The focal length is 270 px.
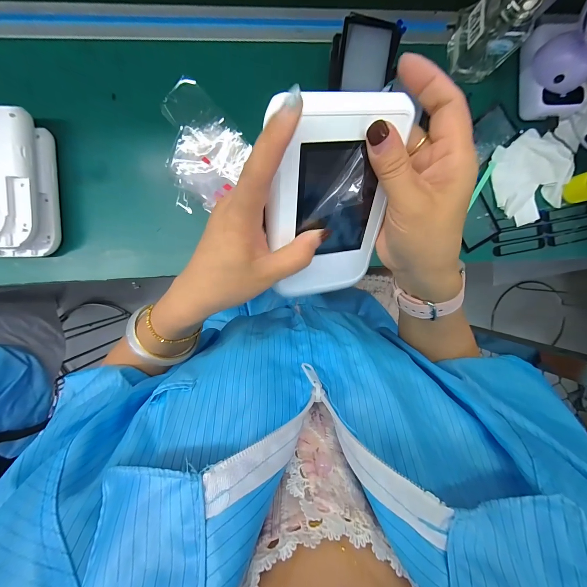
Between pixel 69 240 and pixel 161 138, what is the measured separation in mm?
183

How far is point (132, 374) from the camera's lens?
0.245 metres

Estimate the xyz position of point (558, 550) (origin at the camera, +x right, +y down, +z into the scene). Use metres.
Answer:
(0.122, 0.118, 0.124)

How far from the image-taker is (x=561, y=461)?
0.168 meters

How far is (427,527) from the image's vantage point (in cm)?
12.1

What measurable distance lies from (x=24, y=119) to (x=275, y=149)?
35.6cm

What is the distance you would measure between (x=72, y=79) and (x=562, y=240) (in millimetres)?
700

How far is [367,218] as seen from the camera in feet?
0.683

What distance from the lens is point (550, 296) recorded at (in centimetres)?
121.6

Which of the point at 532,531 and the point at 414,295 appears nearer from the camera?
the point at 532,531

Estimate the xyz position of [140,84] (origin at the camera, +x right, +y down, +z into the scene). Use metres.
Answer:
(-0.199, -0.272, 0.352)

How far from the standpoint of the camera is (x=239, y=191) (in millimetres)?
156

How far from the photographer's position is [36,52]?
12.88 inches

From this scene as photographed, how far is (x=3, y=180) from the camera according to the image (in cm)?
29.8

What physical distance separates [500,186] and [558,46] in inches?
6.33

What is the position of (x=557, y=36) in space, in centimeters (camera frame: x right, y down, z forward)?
(32.0, -31.1, 32.8)

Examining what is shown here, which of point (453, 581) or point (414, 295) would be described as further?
point (414, 295)

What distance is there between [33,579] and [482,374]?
0.328 meters

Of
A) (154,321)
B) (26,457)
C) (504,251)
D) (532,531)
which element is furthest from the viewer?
(504,251)

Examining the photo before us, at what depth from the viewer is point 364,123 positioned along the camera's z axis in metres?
0.160

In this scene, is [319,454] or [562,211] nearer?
[319,454]

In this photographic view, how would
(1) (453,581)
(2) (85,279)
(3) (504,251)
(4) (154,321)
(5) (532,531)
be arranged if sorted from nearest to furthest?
(1) (453,581) → (5) (532,531) → (4) (154,321) → (2) (85,279) → (3) (504,251)

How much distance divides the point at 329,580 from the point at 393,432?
85 millimetres
